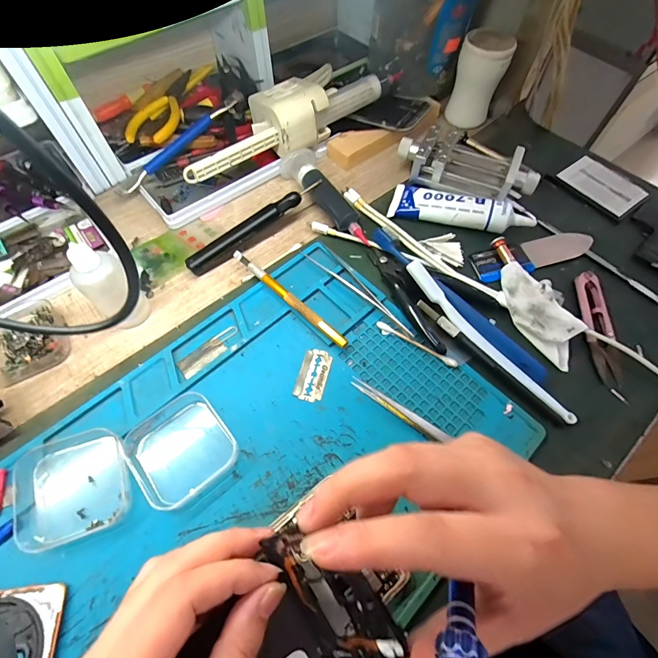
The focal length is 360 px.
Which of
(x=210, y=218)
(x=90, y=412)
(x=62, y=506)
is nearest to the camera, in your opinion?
(x=62, y=506)

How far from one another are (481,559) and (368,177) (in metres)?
0.366

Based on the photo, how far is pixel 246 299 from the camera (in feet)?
1.020

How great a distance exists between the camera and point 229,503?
23.8 cm

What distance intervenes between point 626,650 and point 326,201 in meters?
0.584

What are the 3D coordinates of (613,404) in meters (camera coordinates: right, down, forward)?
(0.216, 0.058, 0.273)

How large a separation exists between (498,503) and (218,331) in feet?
0.768

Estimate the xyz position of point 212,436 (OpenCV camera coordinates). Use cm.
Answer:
(-8.4, 7.8, 25.9)

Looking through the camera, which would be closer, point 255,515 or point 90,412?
point 255,515

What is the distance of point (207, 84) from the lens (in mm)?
444

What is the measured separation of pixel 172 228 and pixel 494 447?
340 mm

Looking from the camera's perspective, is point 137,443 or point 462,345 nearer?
point 137,443

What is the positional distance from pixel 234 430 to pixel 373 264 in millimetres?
189

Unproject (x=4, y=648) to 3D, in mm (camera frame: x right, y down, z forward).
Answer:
(-178, 175, 196)

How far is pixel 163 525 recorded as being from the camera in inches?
9.08

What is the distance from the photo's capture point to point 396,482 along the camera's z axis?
0.477 ft

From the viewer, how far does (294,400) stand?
272 millimetres

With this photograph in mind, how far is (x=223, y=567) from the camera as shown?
169 mm

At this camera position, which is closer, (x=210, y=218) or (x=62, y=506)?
(x=62, y=506)

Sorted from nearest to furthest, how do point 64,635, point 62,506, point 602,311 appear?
1. point 64,635
2. point 62,506
3. point 602,311

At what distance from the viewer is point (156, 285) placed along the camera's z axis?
1.074 ft

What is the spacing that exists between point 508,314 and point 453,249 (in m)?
0.079

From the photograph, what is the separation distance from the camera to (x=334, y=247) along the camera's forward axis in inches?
13.68
